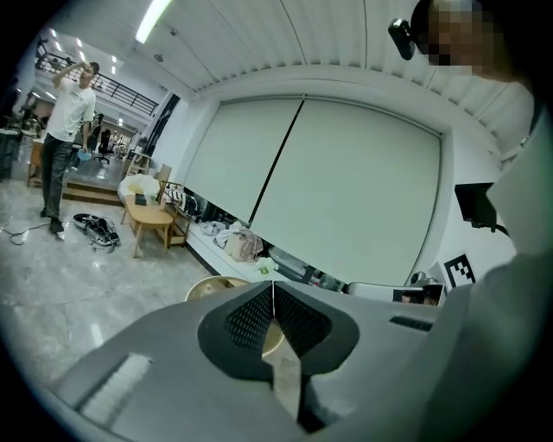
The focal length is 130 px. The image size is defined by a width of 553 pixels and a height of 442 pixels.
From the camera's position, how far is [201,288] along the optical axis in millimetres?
718

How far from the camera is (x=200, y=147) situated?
2082mm

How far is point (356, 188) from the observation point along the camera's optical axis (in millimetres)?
1130

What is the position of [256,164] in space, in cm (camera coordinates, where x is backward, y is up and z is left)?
(-157.1, 68.3, 25.3)

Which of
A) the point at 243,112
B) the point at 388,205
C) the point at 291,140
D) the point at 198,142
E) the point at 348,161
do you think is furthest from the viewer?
the point at 198,142

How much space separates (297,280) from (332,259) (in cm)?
48.1

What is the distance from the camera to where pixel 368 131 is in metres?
1.086

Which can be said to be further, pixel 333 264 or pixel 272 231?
pixel 272 231

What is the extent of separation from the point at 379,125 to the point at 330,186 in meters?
0.950

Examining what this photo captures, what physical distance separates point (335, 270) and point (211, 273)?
145.4 cm

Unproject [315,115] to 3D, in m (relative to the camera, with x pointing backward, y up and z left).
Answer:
(-1.322, 1.270, -0.486)

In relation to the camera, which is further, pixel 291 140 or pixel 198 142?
pixel 198 142

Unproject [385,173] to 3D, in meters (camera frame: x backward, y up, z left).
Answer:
(-1.020, 0.435, -1.070)

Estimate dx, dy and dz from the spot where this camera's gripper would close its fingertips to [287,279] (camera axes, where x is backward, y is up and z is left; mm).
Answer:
(-1279, -635, -117)

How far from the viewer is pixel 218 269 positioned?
1.443m

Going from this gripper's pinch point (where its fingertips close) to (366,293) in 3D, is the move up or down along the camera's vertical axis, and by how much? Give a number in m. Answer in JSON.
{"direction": "down", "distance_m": 0.048}

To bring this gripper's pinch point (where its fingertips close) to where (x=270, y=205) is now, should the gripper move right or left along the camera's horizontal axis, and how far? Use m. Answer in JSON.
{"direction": "left", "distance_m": 0.068}

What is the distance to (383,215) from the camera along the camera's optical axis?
1.019 meters

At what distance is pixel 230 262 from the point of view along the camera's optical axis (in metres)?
1.358

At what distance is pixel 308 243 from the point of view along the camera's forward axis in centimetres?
127.5

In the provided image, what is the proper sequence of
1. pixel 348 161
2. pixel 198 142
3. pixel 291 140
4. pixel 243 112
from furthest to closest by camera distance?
pixel 198 142 > pixel 243 112 > pixel 291 140 > pixel 348 161

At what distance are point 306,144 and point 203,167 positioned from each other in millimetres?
1704

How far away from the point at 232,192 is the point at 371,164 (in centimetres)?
165.2

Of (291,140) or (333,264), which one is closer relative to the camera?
(333,264)

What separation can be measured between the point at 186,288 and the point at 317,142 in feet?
6.876

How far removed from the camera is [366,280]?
1.026 meters

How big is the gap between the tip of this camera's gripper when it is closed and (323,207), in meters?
1.231
